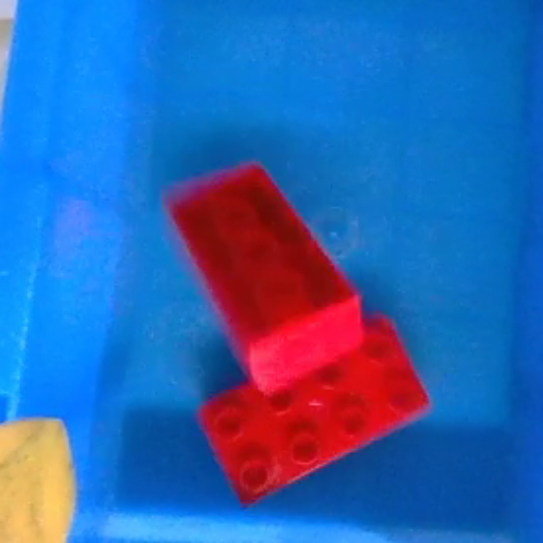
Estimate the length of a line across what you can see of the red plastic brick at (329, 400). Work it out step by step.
Actual size ≈ 6.3 cm
Edges: (219, 457), (408, 360)
Apparent size = √((408 − 219)² + (457 − 360)²) = 212 px
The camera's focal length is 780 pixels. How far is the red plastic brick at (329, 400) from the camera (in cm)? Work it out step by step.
Depth = focal length × actual size / apparent size = 780 × 6.3 / 212 = 23.2 cm
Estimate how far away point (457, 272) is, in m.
0.260
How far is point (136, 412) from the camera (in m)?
0.245
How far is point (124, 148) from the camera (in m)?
0.215
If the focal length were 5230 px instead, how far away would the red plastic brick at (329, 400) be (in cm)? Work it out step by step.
Depth = focal length × actual size / apparent size = 5230 × 6.3 / 212 = 155.4 cm
